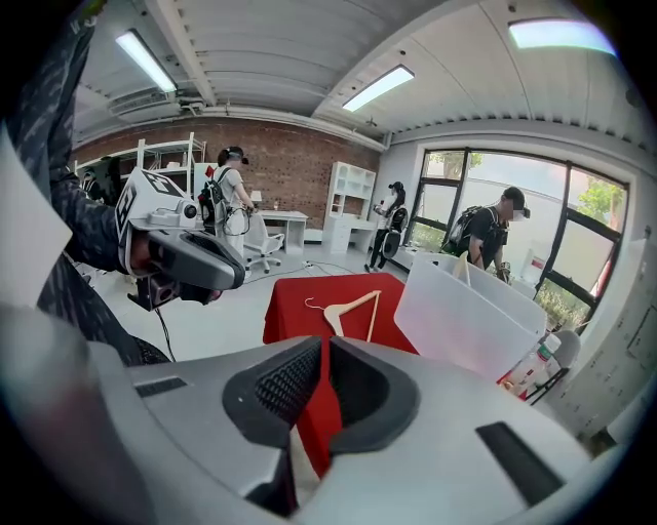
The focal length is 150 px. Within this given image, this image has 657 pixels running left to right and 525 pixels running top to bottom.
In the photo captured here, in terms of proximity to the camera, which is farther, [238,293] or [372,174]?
[372,174]

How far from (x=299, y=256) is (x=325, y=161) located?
87.92 inches

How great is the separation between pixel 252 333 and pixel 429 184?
12.869ft

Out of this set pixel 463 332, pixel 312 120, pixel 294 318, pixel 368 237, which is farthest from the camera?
pixel 368 237

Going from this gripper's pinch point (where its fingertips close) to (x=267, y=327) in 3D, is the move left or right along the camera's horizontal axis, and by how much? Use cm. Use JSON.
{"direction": "left", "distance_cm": 26.6}

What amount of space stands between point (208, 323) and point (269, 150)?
3169 mm

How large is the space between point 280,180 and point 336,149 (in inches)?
58.15

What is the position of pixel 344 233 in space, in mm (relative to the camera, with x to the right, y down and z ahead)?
(390, -578, 3361)

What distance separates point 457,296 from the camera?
0.269m

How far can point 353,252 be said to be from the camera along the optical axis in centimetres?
373.6

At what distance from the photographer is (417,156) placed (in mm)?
2623

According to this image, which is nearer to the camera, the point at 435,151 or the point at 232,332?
the point at 232,332

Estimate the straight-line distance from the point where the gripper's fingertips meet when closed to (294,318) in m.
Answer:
0.369

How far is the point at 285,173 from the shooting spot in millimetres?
2989

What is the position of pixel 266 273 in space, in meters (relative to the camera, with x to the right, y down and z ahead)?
(-0.895, 0.204, 2.222)

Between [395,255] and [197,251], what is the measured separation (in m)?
3.642

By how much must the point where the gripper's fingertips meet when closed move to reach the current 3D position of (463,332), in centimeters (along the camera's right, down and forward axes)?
(29.6, 10.2, 14.0)

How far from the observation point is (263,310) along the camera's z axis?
154.9 centimetres

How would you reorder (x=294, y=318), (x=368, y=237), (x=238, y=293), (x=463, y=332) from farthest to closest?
1. (x=368, y=237)
2. (x=238, y=293)
3. (x=294, y=318)
4. (x=463, y=332)

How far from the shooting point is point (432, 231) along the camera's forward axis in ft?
9.424

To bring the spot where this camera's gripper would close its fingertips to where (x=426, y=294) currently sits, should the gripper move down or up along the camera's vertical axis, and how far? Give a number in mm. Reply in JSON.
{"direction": "down", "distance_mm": 36}

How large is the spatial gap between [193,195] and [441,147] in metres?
4.649

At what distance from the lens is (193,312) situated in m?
1.259

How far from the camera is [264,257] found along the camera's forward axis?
235.7cm

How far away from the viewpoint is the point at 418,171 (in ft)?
9.150

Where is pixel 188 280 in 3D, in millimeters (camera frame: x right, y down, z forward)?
(-115, 17, 104)

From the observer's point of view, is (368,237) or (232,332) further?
(368,237)
